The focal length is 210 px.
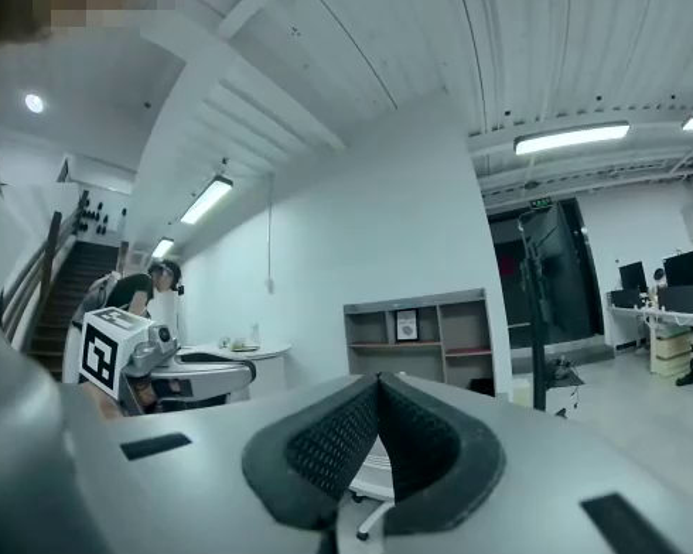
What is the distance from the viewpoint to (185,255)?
404.9 cm

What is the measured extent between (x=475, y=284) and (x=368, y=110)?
5.389 feet

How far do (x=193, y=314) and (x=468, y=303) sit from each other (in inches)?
165.31

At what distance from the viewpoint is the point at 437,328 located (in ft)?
3.84

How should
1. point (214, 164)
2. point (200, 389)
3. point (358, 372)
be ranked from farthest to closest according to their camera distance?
point (214, 164), point (358, 372), point (200, 389)

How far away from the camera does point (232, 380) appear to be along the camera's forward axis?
198mm

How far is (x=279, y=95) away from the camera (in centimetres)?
118.9

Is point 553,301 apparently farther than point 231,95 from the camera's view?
No

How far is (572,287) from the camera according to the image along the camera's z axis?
0.72m

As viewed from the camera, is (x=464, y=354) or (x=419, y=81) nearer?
(x=464, y=354)

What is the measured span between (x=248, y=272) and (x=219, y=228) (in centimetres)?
123.3

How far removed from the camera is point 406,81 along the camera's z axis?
123.2 centimetres

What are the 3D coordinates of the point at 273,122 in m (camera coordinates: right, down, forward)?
(-0.668, -1.323, 1.598)

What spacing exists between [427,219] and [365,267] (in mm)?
536

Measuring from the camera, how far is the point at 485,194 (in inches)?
113.53

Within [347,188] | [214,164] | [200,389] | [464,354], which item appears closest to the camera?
[200,389]

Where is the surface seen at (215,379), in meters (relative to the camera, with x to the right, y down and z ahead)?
(-0.130, 0.100, 0.189)

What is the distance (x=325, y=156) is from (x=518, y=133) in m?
1.95

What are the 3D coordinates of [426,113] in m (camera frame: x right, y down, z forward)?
(0.578, -1.264, 1.324)

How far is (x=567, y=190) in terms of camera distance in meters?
2.10

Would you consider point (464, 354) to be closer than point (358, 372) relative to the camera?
Yes

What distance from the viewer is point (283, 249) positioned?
2.05 metres

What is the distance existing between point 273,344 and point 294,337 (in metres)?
0.23
